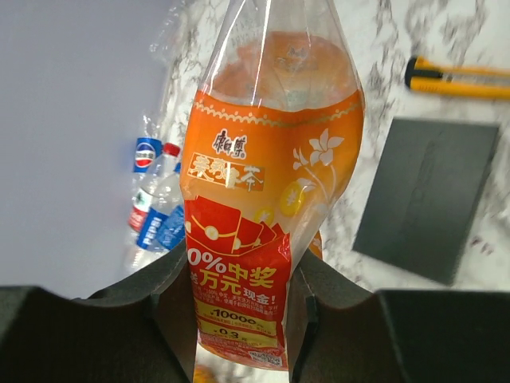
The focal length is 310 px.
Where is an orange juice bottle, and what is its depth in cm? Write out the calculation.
Position in the image: (273, 136)
Edges: (184, 148), (337, 199)
Span in the image = sqrt((337 - 184)^2 + (199 - 148)^2) = 161 px
Actual span: about 4.9 cm
Distance = focal length * actual span / span in the image = 310 * 4.9 / 161 = 9.4 cm
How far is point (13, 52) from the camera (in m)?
0.533
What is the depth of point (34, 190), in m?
0.559
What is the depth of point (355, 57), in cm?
42.7
